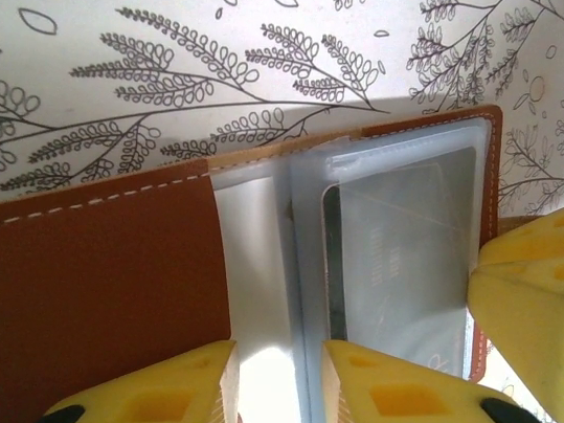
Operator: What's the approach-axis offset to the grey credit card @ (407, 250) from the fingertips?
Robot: approx. 2.2 cm
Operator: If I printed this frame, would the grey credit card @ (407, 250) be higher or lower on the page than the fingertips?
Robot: higher
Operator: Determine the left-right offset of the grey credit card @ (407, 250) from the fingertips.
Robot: right: 3.3 cm
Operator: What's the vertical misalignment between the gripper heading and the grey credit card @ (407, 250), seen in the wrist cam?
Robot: up: 1.5 cm
